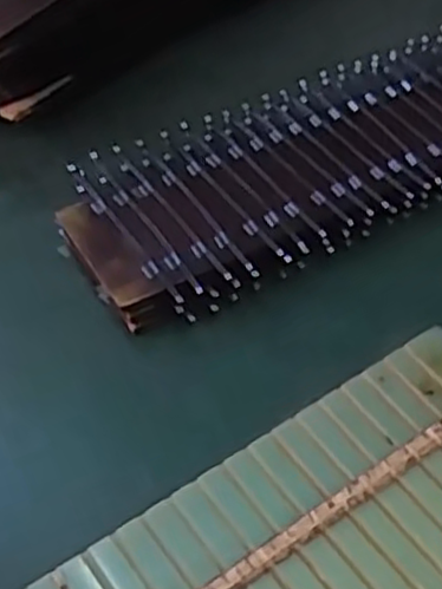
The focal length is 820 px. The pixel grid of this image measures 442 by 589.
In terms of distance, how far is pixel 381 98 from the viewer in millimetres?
436

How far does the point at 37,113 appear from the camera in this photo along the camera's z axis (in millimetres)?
444

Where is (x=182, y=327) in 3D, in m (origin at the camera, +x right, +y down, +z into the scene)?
(-0.016, 0.015, 0.358)

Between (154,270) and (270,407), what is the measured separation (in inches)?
3.11

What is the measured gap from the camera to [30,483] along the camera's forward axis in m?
0.316

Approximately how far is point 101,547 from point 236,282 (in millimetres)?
128

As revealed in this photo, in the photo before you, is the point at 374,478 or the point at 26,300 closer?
the point at 374,478

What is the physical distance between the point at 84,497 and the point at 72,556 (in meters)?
0.024

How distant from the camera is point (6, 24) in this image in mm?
405

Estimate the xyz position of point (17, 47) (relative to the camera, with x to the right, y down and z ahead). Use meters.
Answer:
(-0.094, -0.114, 0.403)

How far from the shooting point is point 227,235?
14.68 inches

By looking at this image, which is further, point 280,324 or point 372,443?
point 280,324

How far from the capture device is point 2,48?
39.6 centimetres

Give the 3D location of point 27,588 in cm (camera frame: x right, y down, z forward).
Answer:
(-6.7, 10.2, 28.3)

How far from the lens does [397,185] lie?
0.394 metres

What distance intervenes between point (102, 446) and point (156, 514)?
0.039 metres

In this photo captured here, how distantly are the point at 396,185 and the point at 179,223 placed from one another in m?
0.106

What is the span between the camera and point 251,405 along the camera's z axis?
1.083ft

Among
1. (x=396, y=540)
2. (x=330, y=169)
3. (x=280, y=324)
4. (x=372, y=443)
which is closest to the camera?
(x=396, y=540)

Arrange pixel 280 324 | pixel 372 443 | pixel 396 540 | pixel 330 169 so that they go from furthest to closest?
pixel 330 169, pixel 280 324, pixel 372 443, pixel 396 540

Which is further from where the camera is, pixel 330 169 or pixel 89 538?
pixel 330 169

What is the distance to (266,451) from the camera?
1.047 ft

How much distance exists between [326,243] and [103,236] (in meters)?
0.101
